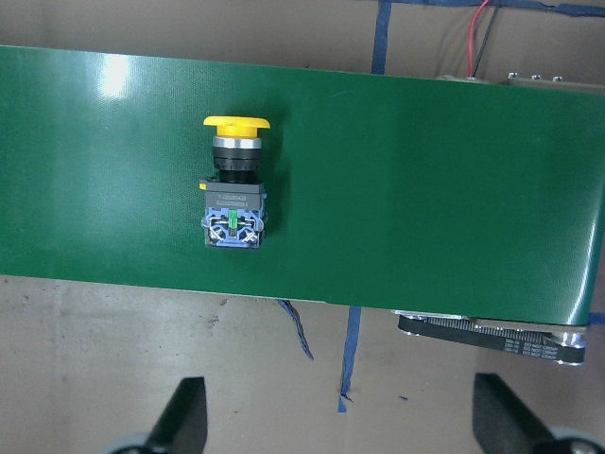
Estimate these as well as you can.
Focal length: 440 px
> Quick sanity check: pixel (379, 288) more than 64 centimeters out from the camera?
no
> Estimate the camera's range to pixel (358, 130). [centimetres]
Maybe 28.1 centimeters.
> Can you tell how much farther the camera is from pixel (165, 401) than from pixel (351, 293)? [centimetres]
8.8 centimeters behind.
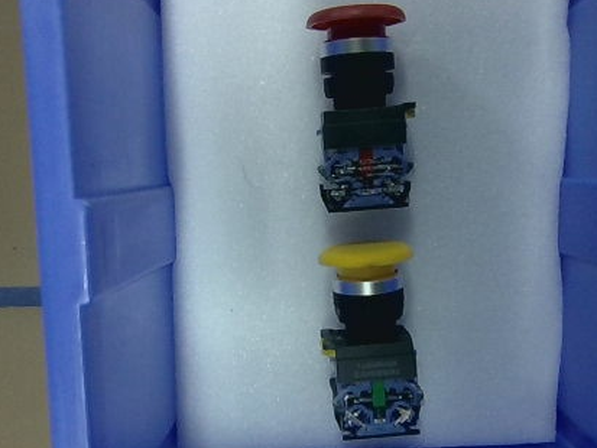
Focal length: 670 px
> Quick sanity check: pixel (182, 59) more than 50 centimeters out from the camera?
no
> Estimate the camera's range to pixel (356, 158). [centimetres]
Maybe 26.1 centimeters.
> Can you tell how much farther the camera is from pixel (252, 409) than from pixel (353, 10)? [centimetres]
4.4 centimeters behind.
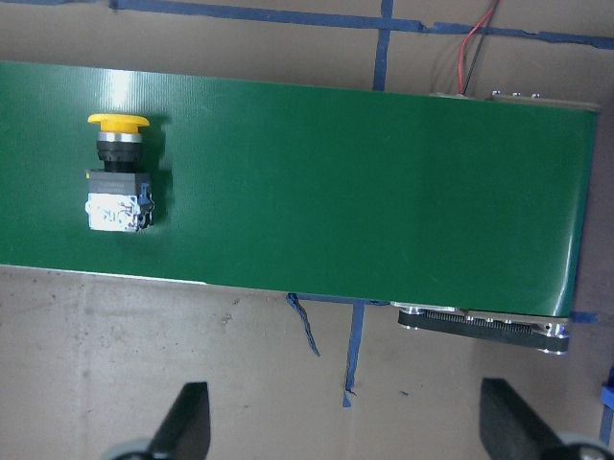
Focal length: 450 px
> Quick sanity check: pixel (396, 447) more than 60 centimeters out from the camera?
no
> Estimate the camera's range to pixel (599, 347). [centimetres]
Maybe 40.3 centimeters.
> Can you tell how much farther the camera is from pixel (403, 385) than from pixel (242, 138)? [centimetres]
8.4 centimeters behind.
